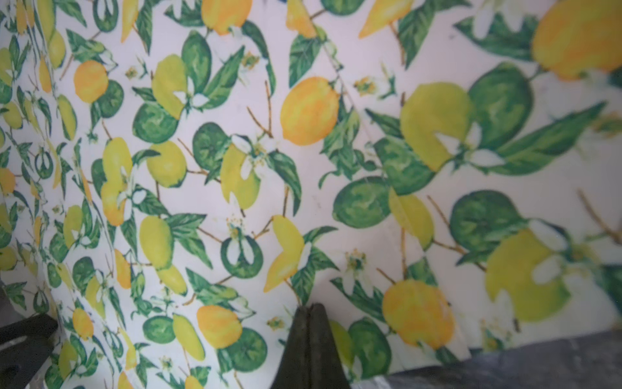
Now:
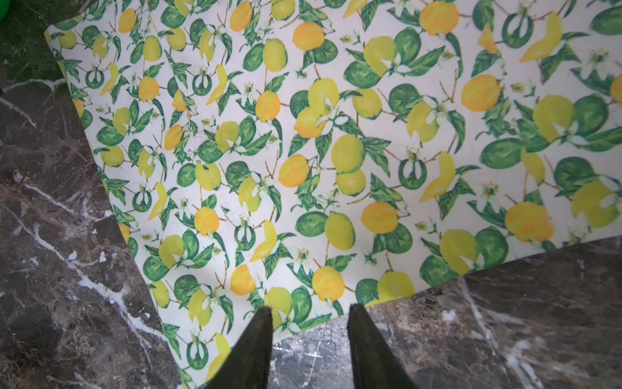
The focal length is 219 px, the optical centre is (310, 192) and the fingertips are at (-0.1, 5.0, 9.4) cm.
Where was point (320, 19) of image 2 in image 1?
[98, 54]
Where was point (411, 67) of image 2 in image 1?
[207, 95]
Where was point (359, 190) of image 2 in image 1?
[184, 289]
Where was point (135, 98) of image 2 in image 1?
[5, 192]
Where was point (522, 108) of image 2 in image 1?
[381, 119]
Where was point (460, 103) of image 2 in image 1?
[282, 136]
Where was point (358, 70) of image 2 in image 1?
[149, 116]
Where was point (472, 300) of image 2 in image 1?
out of view
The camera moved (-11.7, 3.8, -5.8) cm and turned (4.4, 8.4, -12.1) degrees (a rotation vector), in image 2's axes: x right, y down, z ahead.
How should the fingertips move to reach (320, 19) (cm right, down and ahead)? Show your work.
In image 1: (98, 54)
Lens distortion: small
With the camera's turn undone = (98, 54) rotated by (-4.4, -8.4, 12.1) degrees = (79, 9)
Shift in x = 79 - 320 = -241 px
Pixels from centre = 79 - 310 = -231 px
Depth = (focal length * move right - pixels from centre * move ahead) / shift = (219 * (-11.7) - (-231) * (-5.8)) / (-241) = (-2562.3 - 1339.8) / (-241) = -3902.1 / (-241) = 16.2 cm
Right of the camera ~ 0.7 cm
Down from the camera ~ -12.0 cm
From the fingertips = (right, down, depth) - fingertips = (0.7, -12.0, 16.2) - (-0.1, 5.0, 9.4) = (0.8, -17.0, 6.8) cm
Would the fingertips close on that exact spot? no
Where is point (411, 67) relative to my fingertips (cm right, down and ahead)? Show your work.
In image 1: (207, 95)
Lens distortion: small
With the camera's turn undone = (207, 95) rotated by (-4.4, -8.4, 12.1) degrees = (192, 85)
Shift in x = 192 - 411 = -219 px
Pixels from centre = 192 - 310 = -118 px
Depth = (focal length * move right - pixels from centre * move ahead) / shift = (219 * (-11.7) - (-118) * (-5.8)) / (-219) = (-2562.3 - 684.4) / (-219) = -3246.7 / (-219) = 14.8 cm
Right of the camera ~ 6.8 cm
Down from the camera ~ -8.0 cm
From the fingertips = (right, down, depth) - fingertips = (6.8, -8.0, 14.8) - (-0.1, 5.0, 9.4) = (6.9, -13.0, 5.4) cm
Would the fingertips close on that exact spot? no
